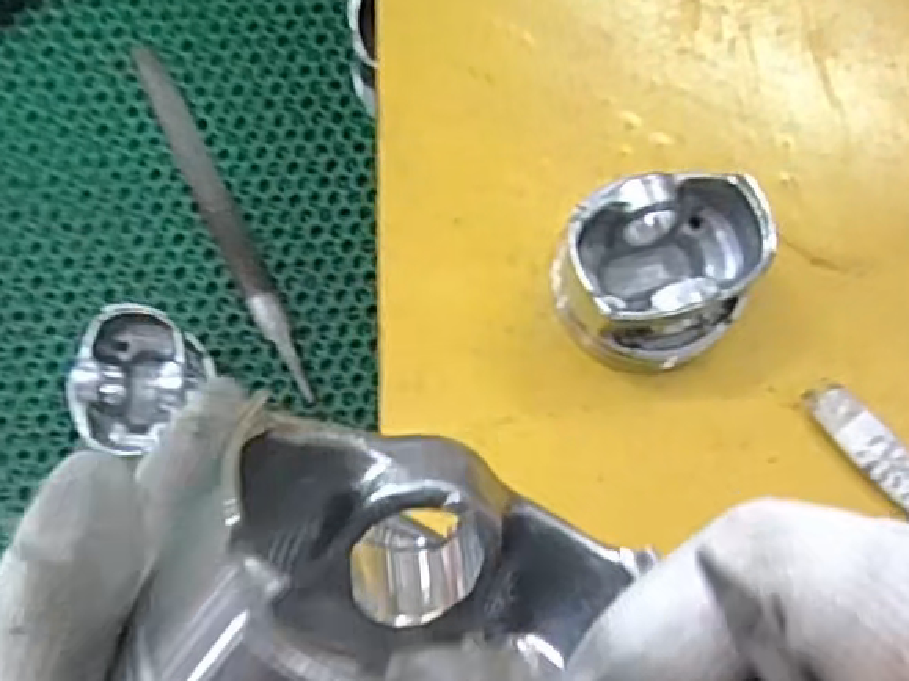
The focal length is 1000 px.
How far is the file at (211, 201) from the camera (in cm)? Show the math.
Edges: (136, 44), (313, 401)
Actual size ≈ 24.0 cm
Apparent size = √((313 - 136)² + (401 - 44)²) = 398 px
Distance = focal length × actual size / apparent size = 1000 × 24.0 / 398 = 60.3 cm
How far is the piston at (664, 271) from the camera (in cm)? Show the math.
Edges: (551, 265), (771, 265)
Actual size ≈ 9.2 cm
Apparent size = 771 - 551 = 220 px
Distance = focal length × actual size / apparent size = 1000 × 9.2 / 220 = 41.8 cm
